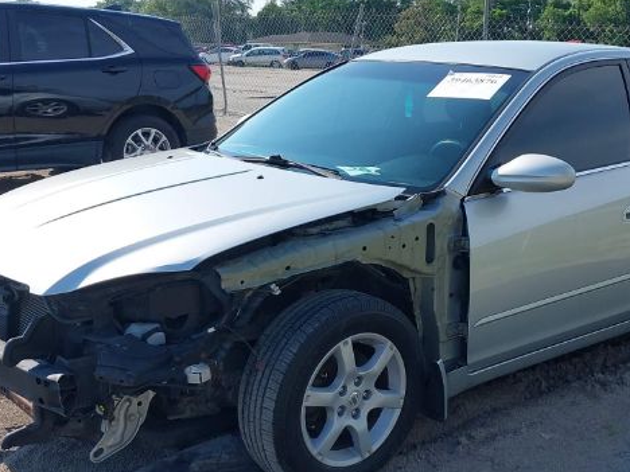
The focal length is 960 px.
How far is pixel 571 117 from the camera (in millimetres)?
4520

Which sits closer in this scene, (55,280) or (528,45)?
(55,280)

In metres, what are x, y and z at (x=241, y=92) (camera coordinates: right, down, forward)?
(-1.78, -3.52, 23.70)

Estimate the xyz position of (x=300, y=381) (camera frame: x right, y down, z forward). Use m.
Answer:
(-0.05, 0.52, 3.46)

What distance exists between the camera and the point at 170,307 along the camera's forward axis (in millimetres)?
3479

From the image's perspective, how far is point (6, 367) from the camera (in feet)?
11.4

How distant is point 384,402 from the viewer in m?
3.78

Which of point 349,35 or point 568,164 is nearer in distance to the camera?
point 568,164

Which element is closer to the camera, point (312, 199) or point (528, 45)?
point (312, 199)

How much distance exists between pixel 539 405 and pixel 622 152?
131 cm

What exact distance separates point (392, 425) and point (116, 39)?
657 cm

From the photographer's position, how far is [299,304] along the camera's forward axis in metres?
3.60

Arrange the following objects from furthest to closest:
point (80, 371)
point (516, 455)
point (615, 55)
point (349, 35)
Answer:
1. point (349, 35)
2. point (615, 55)
3. point (516, 455)
4. point (80, 371)

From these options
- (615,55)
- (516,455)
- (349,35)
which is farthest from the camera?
(349,35)

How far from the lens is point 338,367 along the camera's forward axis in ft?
12.0

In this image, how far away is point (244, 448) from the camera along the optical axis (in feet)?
12.6

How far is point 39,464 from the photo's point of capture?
4.06 metres

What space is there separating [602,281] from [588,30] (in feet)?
46.2

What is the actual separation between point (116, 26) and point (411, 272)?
6471 mm

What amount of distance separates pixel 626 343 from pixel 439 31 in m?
13.6

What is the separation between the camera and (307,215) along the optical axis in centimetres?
363

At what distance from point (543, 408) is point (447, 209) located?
121cm

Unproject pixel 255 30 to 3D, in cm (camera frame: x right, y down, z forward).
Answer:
(-181, -627, 2952)
